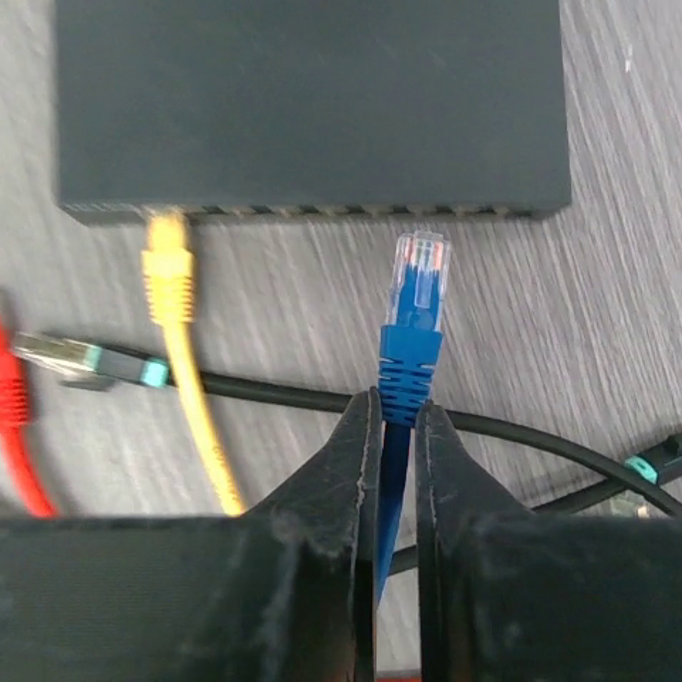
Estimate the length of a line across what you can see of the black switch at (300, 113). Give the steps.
True size ≈ 15.6 cm
Opposite edges: (56, 113), (566, 113)
Size in pixels = 566 - 56 = 510 px
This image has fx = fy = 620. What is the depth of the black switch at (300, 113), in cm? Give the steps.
Distance = focal length · true size / size in pixels = 620 · 15.6 / 510 = 19.0 cm
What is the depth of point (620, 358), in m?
0.23
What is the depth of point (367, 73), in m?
0.19
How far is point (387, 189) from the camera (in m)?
0.19
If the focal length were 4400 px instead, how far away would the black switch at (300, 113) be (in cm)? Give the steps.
Distance = focal length · true size / size in pixels = 4400 · 15.6 / 510 = 134.6 cm
